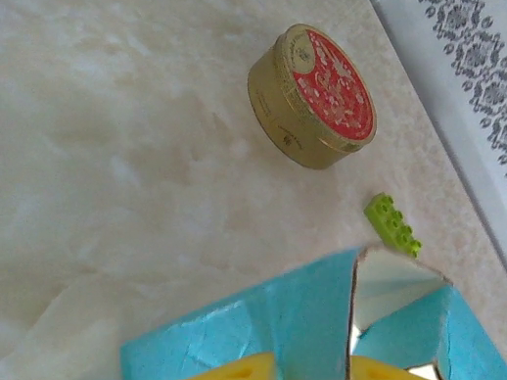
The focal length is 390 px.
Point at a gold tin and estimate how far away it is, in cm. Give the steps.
Position in the image: (307, 92)
Endpoints: (273, 45), (347, 155)
Span in pixels = sqrt((347 - 273)**2 + (155 - 45)**2) = 133 px
Physical span ~ 8.8 cm
Depth = focal length * physical span / span in pixels = 390 * 8.8 / 133 = 25.8 cm
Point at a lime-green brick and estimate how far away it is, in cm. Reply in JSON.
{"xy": [384, 215], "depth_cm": 32.3}
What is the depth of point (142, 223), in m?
0.183
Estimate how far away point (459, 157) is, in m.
0.588
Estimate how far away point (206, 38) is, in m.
0.258
